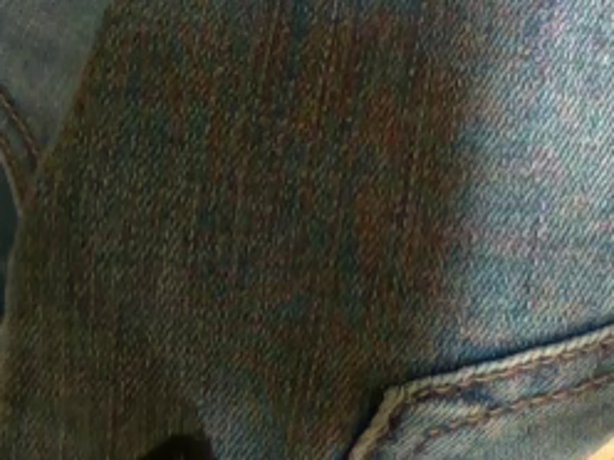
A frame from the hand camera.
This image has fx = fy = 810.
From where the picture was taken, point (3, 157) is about 20 centimeters away.
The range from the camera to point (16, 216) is 21 centimeters.
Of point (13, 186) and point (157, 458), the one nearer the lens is point (157, 458).
